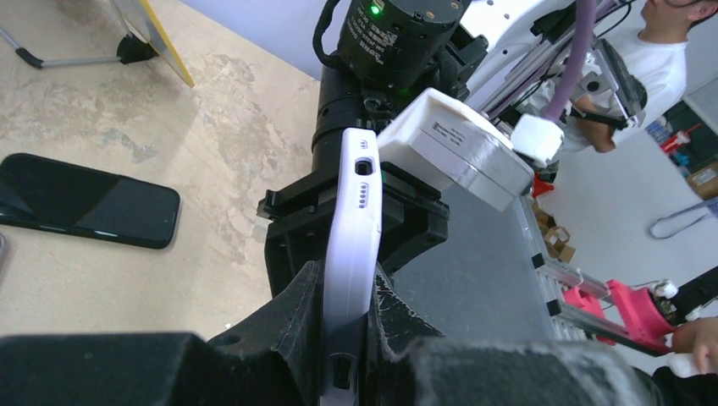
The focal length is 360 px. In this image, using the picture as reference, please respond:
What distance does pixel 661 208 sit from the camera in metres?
2.463

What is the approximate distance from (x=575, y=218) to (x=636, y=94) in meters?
2.393

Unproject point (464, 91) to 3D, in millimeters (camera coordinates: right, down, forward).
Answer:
(80, -91, 289)

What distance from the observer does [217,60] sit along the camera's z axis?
59.8 centimetres

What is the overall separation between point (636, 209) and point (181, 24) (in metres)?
3.000

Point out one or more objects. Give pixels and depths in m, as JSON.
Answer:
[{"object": "white phone case", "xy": [351, 245], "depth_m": 0.090}]

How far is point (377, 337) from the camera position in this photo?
0.243ft

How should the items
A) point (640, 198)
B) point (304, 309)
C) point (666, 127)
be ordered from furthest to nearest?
point (666, 127) → point (640, 198) → point (304, 309)

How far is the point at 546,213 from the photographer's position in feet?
9.796

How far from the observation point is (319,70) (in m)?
0.750

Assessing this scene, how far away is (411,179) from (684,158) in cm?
331.6

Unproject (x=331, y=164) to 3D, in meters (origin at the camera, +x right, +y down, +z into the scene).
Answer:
(-0.019, -0.024, 0.205)

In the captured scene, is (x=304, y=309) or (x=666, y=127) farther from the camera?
(x=666, y=127)

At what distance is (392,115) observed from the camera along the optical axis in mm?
234

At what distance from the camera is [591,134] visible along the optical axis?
1404 mm

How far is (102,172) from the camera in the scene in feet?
1.225

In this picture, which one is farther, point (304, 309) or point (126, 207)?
point (126, 207)

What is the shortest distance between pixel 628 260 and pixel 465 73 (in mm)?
2822
